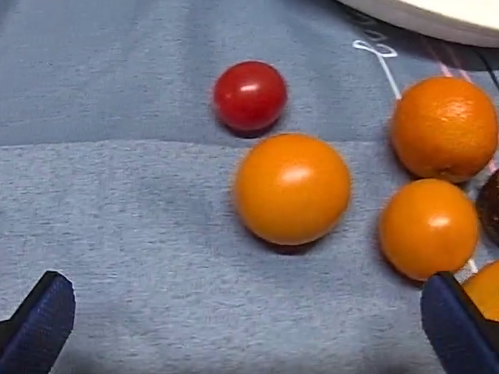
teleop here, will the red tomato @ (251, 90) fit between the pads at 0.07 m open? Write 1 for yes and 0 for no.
1
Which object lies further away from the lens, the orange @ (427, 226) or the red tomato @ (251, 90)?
The red tomato is more distant.
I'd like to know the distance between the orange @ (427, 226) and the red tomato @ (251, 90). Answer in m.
Estimated: 0.085 m.
